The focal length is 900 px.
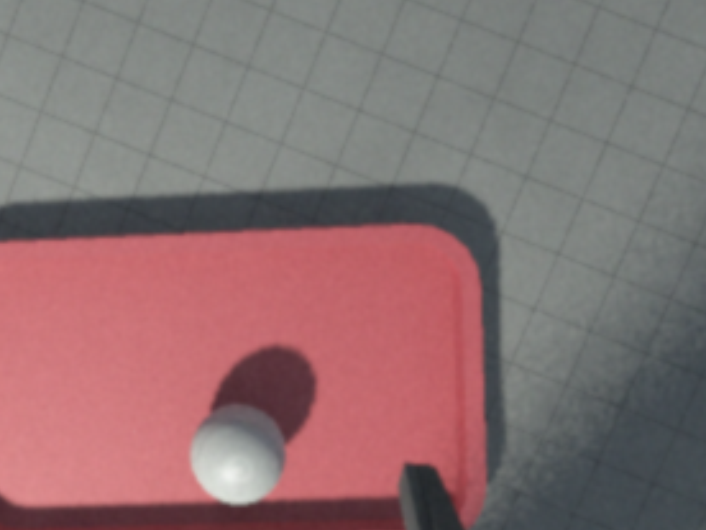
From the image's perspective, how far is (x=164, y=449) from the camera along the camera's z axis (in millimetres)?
396

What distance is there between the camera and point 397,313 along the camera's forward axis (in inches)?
15.91

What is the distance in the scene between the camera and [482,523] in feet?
1.390

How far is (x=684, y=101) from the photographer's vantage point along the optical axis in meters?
0.414

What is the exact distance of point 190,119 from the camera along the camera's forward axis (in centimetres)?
38.4

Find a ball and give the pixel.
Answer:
[239, 454]

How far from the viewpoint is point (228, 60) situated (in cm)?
38.4

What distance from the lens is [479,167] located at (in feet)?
1.329

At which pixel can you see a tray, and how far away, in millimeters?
[190, 336], 392 millimeters

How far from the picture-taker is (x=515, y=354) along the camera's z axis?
417 millimetres
